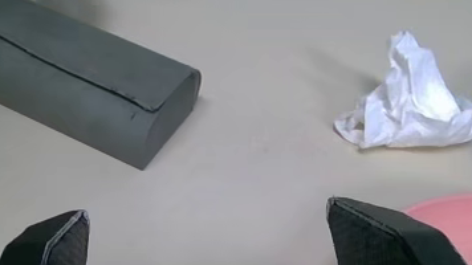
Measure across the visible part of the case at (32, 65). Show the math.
Real size ~ 5.5 cm
Opposite edges: (14, 110), (55, 12)
Size in the image = sqrt((55 - 14)**2 + (110 - 12)**2) = 106 px
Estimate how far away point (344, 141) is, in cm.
27.8
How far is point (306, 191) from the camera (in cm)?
24.6
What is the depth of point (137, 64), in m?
0.24
